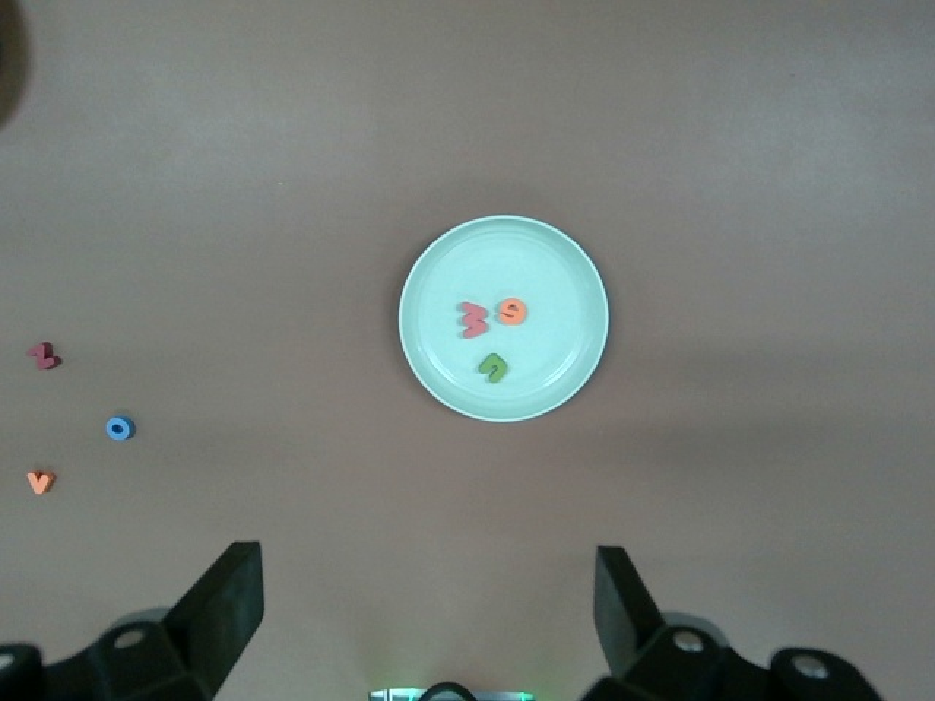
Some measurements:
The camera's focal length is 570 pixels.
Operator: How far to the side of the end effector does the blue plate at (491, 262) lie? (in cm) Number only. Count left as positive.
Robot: -3
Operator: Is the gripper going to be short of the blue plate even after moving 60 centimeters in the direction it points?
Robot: No.
